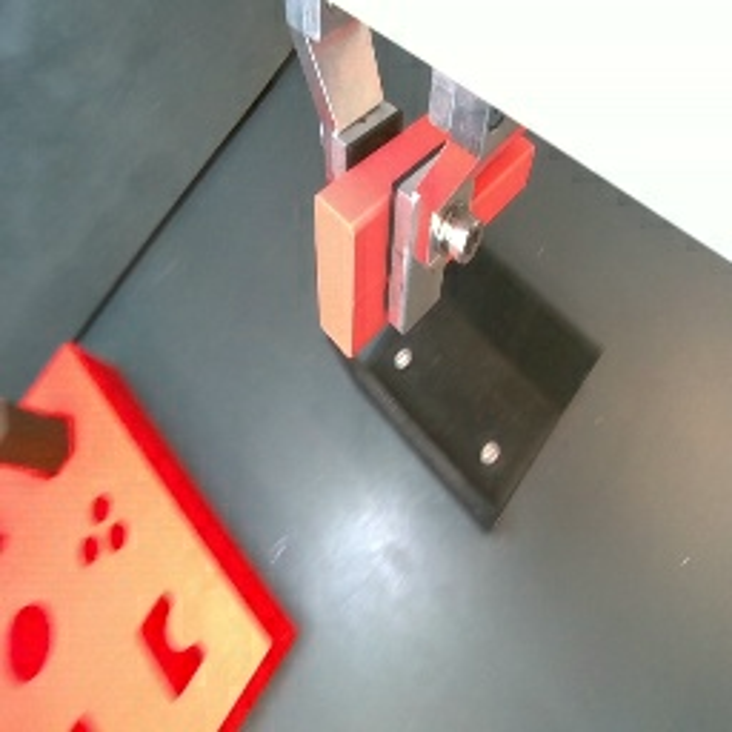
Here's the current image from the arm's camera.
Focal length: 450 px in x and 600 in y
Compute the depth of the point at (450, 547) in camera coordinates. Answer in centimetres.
29
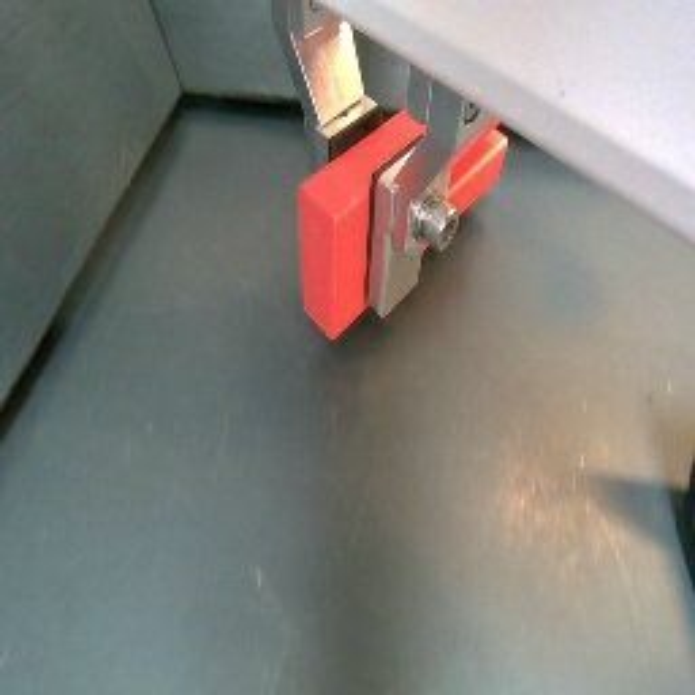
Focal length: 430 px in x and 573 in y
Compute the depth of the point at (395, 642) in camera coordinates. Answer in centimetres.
11
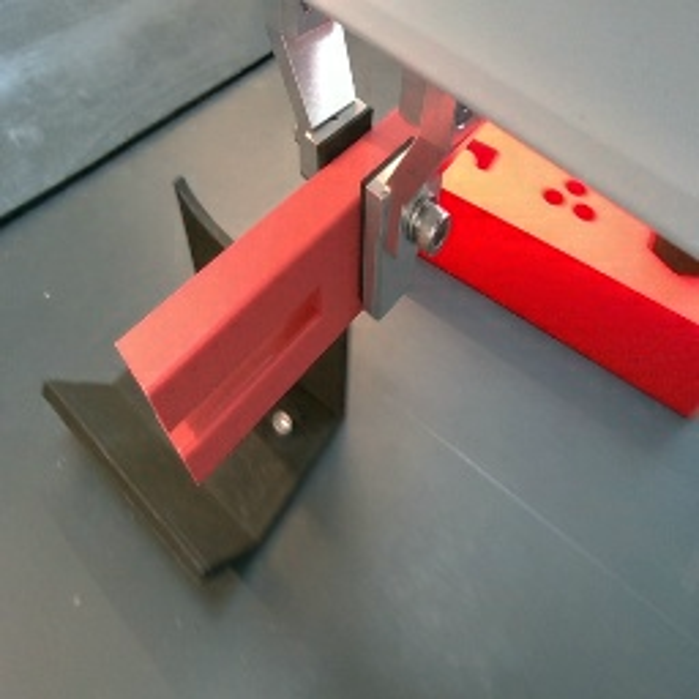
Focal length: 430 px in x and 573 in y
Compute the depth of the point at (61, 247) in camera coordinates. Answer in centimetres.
32
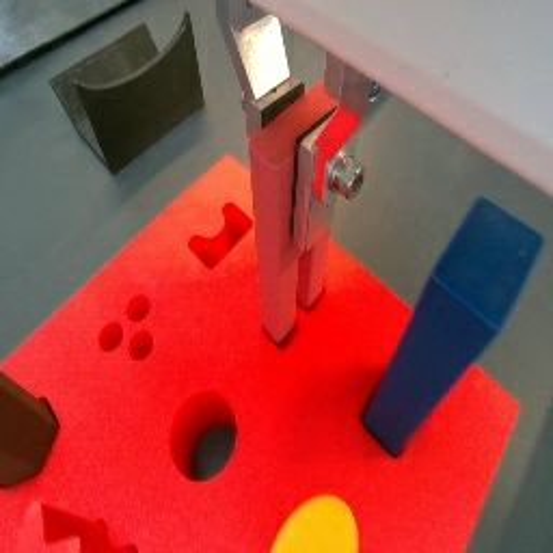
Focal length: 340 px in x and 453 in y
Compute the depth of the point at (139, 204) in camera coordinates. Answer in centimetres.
32
